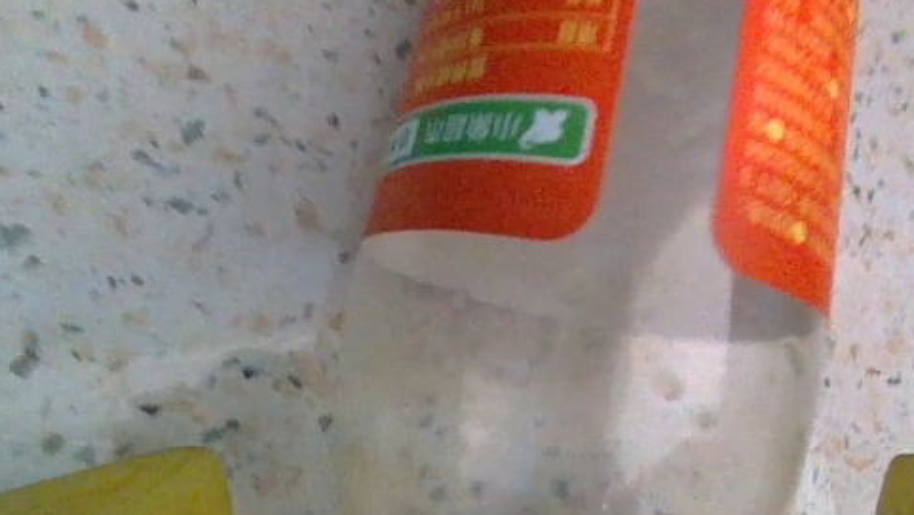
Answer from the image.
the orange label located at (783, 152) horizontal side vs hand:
right
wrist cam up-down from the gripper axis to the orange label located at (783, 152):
4.3 cm up
